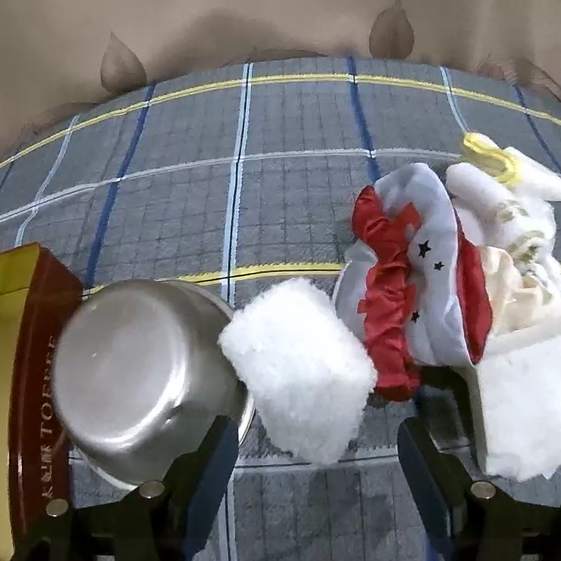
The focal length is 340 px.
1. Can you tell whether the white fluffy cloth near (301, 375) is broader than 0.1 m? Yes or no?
no
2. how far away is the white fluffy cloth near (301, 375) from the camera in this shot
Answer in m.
0.131
